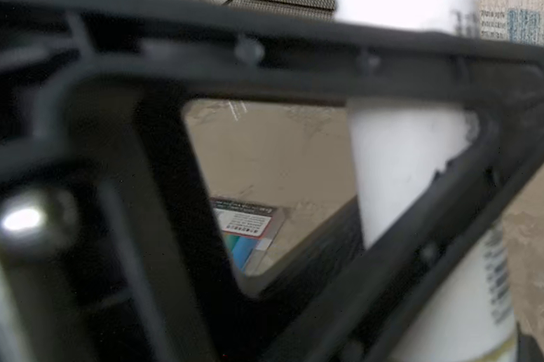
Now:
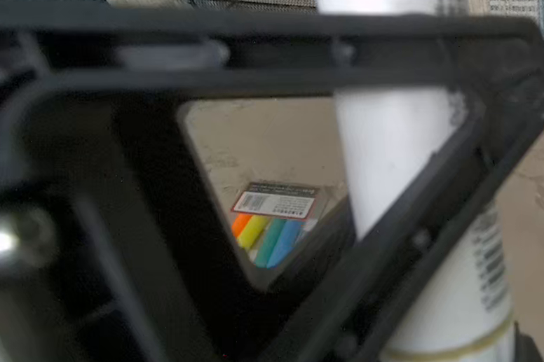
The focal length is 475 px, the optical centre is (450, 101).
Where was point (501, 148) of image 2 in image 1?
moved
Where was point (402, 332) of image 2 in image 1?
moved
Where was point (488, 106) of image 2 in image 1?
moved
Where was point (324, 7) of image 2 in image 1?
moved
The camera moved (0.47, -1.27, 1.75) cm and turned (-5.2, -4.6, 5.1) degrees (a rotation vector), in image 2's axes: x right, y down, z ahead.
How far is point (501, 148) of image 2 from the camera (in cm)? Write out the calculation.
In image 1: it moved, so can't triangulate
Depth ~ 7.2 cm
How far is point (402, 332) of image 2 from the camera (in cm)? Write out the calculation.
In image 1: it moved, so can't triangulate
Depth ~ 7.5 cm
